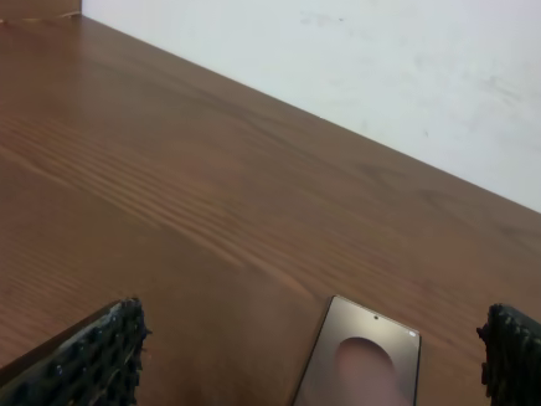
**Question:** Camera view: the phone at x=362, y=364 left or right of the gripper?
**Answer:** Right!

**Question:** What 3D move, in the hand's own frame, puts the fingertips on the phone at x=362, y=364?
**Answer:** 2.9 centimetres right, 17.0 centimetres down and 13.0 centimetres forward

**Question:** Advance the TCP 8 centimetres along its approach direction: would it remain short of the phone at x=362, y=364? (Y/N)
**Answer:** Y

